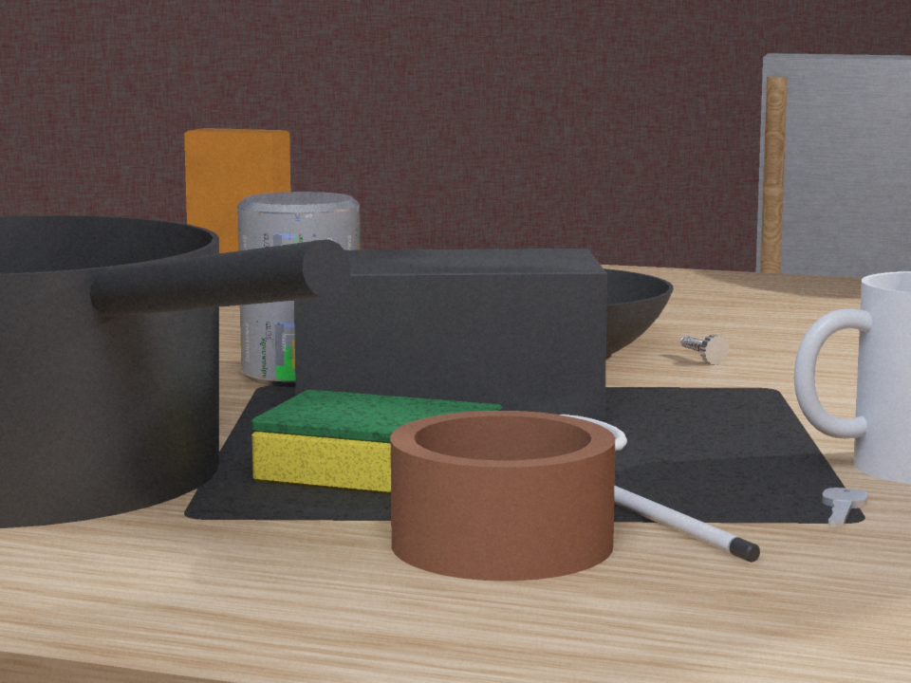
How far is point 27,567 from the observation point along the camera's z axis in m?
0.746

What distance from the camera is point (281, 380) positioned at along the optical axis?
1.071 metres

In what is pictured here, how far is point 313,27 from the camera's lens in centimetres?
456.5

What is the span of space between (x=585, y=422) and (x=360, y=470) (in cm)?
12.2

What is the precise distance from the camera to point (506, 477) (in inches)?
28.35

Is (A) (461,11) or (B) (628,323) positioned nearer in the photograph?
(B) (628,323)

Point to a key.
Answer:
(843, 503)

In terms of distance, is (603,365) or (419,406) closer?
(419,406)

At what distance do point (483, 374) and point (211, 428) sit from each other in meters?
0.174

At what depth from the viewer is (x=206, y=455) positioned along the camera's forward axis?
869 millimetres

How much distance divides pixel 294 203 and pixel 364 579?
378mm

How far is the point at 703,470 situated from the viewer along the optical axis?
89.3cm

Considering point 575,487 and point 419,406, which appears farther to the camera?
point 419,406

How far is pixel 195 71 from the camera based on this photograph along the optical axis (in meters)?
4.471

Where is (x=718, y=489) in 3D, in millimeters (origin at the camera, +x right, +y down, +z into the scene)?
(127, 71, 860)

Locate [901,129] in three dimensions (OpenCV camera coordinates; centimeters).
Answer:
(58.4, -27.8, 234.4)

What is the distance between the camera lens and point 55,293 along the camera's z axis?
2.570ft

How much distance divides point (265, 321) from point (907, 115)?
147.9 centimetres
